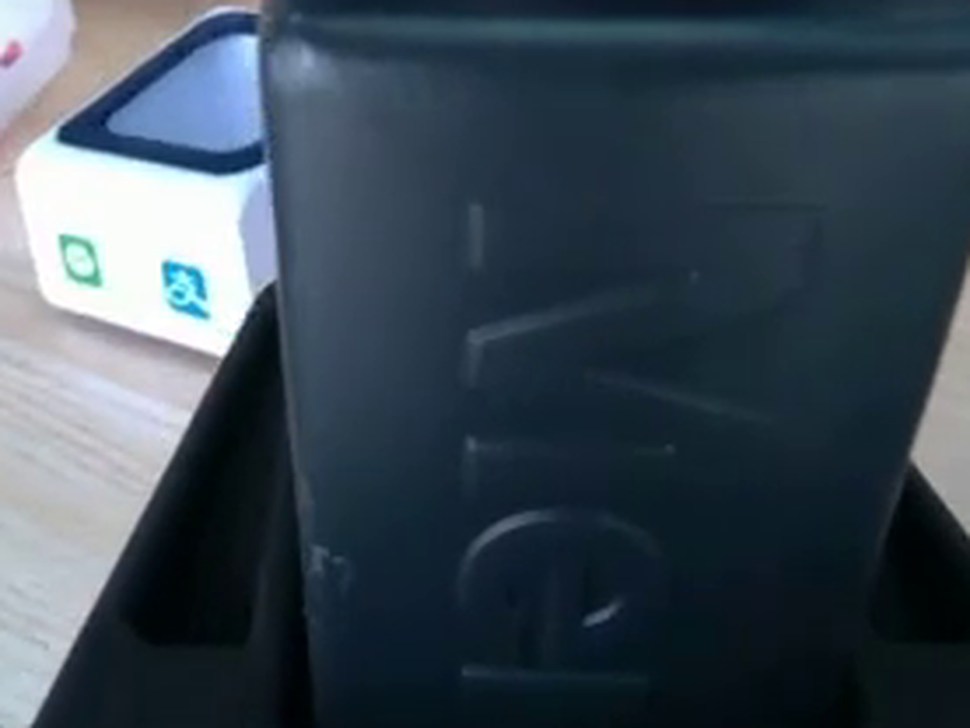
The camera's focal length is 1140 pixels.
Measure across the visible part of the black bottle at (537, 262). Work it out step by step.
Actual span ≈ 3.5 cm
Opposite edges: (281, 262), (968, 262)
Span in pixels = 968 − 281 = 687 px
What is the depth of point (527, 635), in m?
0.072
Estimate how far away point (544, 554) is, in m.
0.068
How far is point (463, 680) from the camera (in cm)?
7.4
